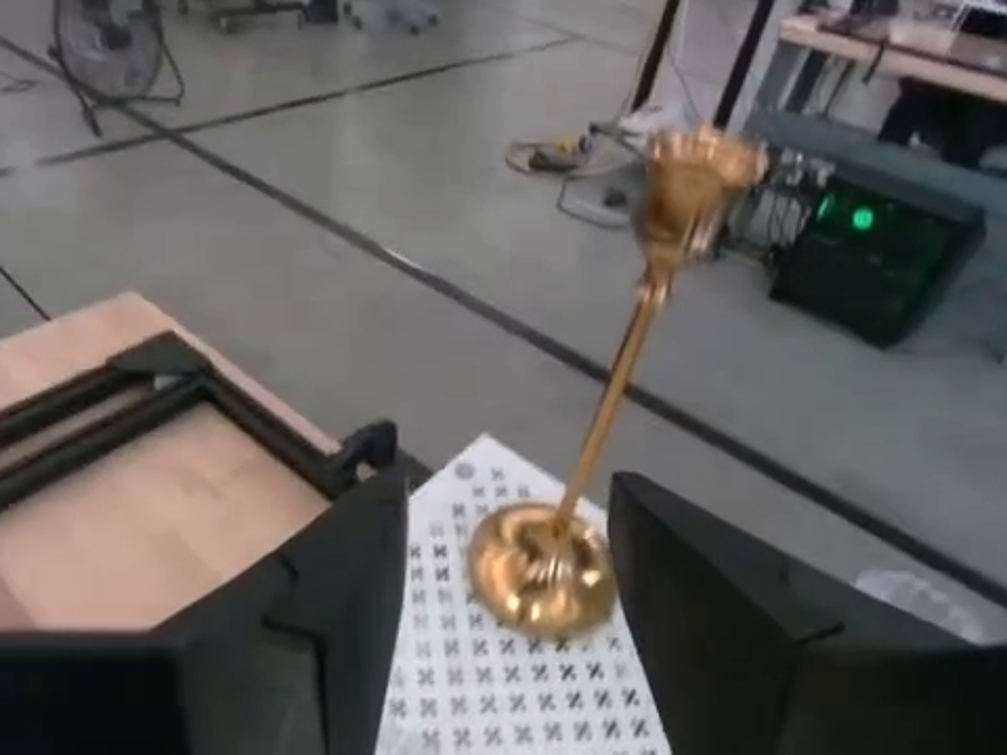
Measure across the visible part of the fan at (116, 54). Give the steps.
True size ≈ 45.8 cm
Edge pixels: (64, 72), (164, 39)
Apparent size = √((164 − 64)² + (72 − 39)²) = 105 px
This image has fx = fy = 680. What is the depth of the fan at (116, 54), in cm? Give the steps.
Depth = focal length × true size ÷ apparent size = 680 × 45.8 ÷ 105 = 296.6 cm
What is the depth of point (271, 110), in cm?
307.4
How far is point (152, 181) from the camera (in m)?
2.447
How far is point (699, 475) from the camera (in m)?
1.728
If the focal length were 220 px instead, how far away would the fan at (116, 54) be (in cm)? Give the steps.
Depth = focal length × true size ÷ apparent size = 220 × 45.8 ÷ 105 = 96.0 cm
